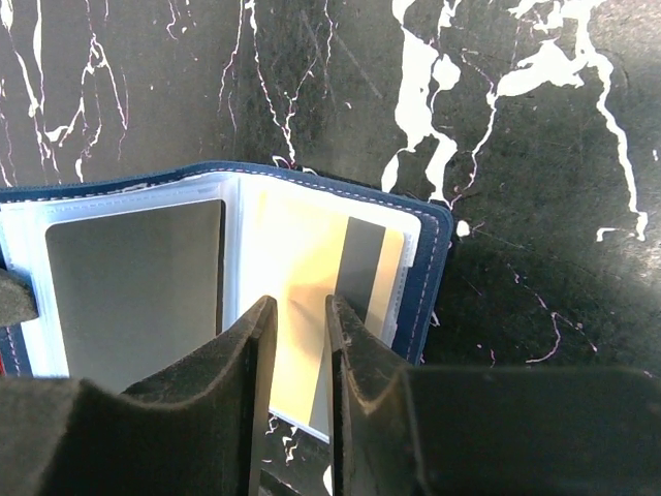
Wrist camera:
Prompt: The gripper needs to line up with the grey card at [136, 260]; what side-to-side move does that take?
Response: left: 4.9 centimeters

